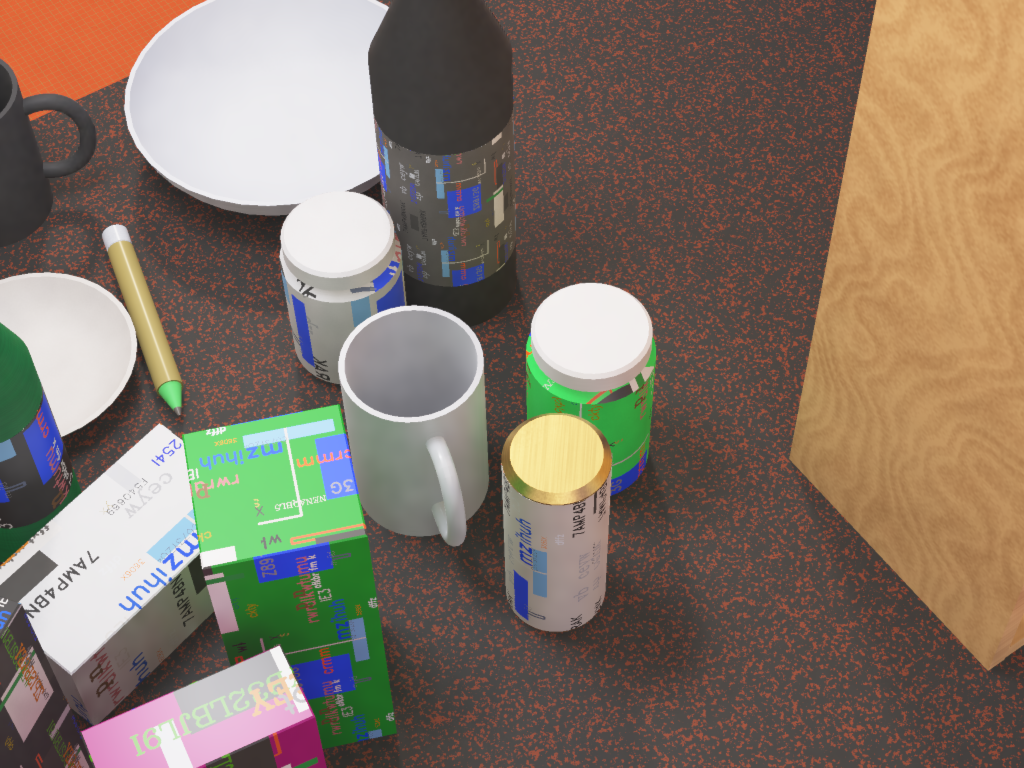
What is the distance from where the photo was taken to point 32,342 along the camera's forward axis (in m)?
1.101

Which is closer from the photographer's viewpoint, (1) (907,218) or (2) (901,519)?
(1) (907,218)

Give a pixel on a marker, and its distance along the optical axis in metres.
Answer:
(144, 316), 1.097 metres

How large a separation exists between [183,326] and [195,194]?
7.9 centimetres

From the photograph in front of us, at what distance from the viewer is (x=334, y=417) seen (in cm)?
83.4

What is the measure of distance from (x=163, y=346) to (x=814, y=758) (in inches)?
17.19

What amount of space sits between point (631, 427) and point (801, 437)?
103 millimetres

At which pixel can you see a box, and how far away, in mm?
(115, 577), 943 mm

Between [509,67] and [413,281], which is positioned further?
[413,281]

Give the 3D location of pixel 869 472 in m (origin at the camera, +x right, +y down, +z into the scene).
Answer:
(0.187, 0.046, 0.977)

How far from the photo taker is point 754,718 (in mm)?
957

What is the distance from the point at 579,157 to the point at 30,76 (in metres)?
1.156

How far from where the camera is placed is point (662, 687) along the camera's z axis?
968 millimetres

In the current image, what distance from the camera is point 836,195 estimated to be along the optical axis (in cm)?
116.5

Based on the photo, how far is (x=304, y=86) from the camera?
122.1 cm

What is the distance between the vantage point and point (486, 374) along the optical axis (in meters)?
1.088

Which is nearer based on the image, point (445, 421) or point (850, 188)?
point (850, 188)

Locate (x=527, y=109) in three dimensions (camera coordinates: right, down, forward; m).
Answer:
(0.010, -0.178, 1.212)

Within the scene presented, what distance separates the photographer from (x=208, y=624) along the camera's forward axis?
99.4 cm
